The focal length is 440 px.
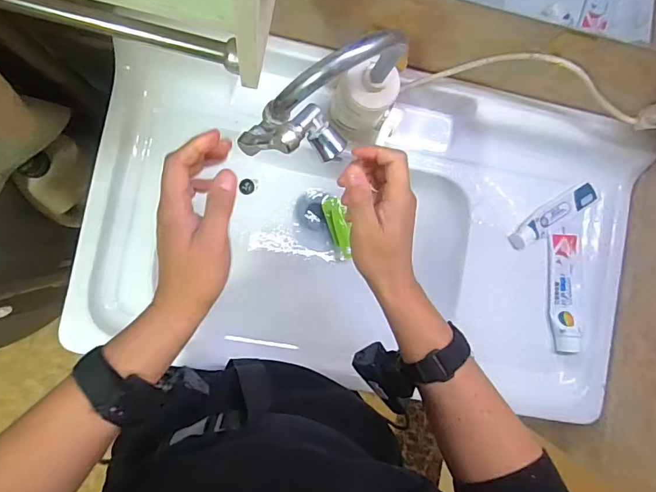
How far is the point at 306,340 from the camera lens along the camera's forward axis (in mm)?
807

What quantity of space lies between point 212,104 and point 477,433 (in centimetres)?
53.4

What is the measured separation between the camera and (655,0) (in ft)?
2.350

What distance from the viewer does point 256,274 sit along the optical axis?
77.7cm

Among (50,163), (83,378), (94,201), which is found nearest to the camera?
(83,378)

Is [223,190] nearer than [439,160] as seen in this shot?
Yes

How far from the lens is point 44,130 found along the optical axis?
77.4 centimetres

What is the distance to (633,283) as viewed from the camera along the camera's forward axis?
26.95 inches

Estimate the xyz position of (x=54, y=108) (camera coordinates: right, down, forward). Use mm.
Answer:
(-492, -247, 768)

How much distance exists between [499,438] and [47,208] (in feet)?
3.122

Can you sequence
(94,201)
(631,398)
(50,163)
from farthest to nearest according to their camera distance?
(50,163) → (631,398) → (94,201)

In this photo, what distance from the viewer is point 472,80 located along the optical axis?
0.614 m

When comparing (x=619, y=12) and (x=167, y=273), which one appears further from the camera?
(x=619, y=12)

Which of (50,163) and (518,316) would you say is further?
(50,163)

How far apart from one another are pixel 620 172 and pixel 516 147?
0.178 m

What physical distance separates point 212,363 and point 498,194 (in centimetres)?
50.5

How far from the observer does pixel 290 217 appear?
0.789 metres

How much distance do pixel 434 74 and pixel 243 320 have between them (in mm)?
501

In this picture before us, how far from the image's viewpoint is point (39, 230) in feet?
3.056

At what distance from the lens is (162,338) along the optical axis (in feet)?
1.120

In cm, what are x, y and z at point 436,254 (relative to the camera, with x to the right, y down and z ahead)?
(17.7, 1.2, 72.4)

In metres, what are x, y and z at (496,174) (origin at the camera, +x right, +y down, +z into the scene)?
(0.270, -0.115, 0.702)

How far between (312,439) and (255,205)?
0.452 m
